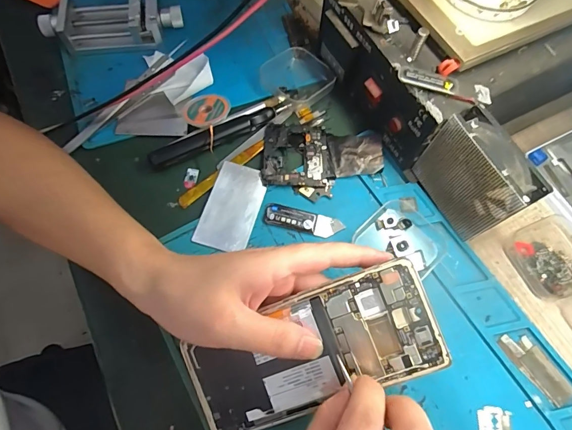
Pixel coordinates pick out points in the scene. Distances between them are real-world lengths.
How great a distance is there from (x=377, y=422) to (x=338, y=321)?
67mm

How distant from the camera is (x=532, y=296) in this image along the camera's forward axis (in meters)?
0.308

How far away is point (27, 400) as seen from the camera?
0.404 metres

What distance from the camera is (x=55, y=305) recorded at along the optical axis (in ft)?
3.417

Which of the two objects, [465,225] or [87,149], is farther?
[87,149]

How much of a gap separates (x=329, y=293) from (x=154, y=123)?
0.235 metres

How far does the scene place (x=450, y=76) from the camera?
0.911ft

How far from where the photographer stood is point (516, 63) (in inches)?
11.32

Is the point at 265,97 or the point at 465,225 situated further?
the point at 265,97

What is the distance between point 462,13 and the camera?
11.10 inches

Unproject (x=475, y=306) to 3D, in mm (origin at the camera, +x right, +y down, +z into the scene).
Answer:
(152, 73, 297)

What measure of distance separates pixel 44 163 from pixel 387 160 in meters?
0.280

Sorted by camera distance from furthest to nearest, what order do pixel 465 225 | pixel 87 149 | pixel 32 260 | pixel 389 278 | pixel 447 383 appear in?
pixel 32 260 → pixel 87 149 → pixel 465 225 → pixel 447 383 → pixel 389 278

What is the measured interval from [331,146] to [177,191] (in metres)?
0.148

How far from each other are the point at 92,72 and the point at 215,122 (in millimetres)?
152

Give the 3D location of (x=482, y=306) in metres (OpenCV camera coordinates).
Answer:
(0.158, 0.073, 0.297)

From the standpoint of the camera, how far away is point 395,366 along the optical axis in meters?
0.239

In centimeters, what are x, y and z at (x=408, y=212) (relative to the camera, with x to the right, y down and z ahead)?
(10.7, -0.2, 32.3)

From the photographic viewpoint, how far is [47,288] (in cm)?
103.9

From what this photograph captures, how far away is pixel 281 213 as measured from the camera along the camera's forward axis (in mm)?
320

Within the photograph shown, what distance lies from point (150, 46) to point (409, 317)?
35.9 cm

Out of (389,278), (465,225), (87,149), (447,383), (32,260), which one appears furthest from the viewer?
(32,260)

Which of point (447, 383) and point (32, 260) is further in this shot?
point (32, 260)
